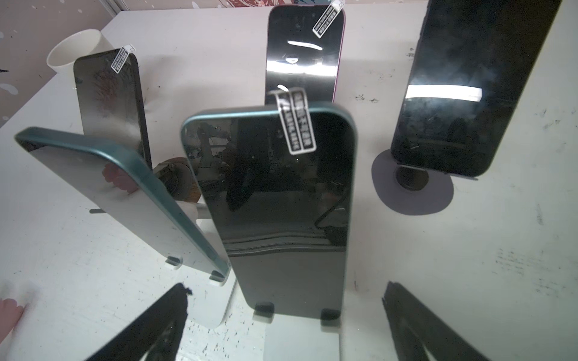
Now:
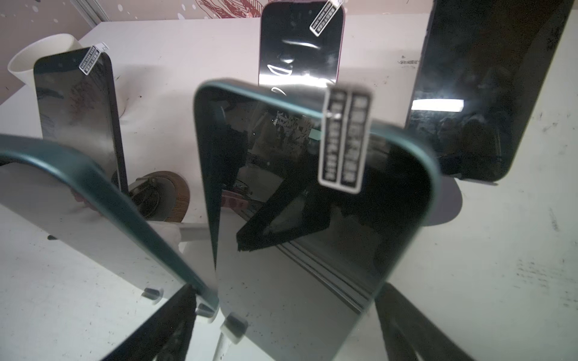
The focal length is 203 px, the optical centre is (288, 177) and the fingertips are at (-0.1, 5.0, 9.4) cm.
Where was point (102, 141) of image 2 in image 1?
[132, 131]
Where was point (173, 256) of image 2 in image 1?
[194, 229]
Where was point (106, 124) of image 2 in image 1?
[134, 116]
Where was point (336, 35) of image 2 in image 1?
[336, 37]
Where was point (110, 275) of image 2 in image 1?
[138, 245]
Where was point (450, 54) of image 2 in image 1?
[440, 58]
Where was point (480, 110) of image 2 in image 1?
[467, 110]
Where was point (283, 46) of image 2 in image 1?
[288, 46]
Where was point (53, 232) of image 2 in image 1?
[102, 206]
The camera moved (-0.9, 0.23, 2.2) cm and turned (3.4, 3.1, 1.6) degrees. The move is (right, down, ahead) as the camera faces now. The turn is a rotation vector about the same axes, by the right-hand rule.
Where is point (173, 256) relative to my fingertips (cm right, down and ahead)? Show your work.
Same point in image 1: (194, 229)
Lens distortion: small, but non-square pixels can throw off triangulation
Depth: about 9.7 cm
Right of the camera: about -5.5 cm
Down from the camera: about 3.5 cm
From the fingertips = (right, down, depth) - fingertips = (-5.5, 3.5, 9.7) - (-0.1, 5.0, 9.4) = (-5.4, -1.5, 0.3) cm
Would closing now pinch that exact spot? no
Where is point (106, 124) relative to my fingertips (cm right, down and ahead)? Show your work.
Same point in image 1: (134, 116)
Lens distortion: small
Without the rotation = (134, 116) rotated by (-3.4, -3.1, -1.6) degrees = (117, 131)
Disparity in x = 117 - 106 = 11 px
Pixels from centre = 117 - 288 = -171 px
Depth = (focal length * move right - pixels from centre * move ahead) / disparity = (203 * (-0.9) - (-171) * 2.2) / 11 = (-182.7 - (-376.2)) / 11 = 193.5 / 11 = 17.6 cm
Right of the camera: about -15.8 cm
Down from the camera: about -4.3 cm
From the fingertips = (right, down, depth) - fingertips = (-15.8, -4.3, 17.6) - (-0.1, 5.0, 9.4) = (-15.7, -9.3, 8.2) cm
Would closing now pinch that exact spot? no
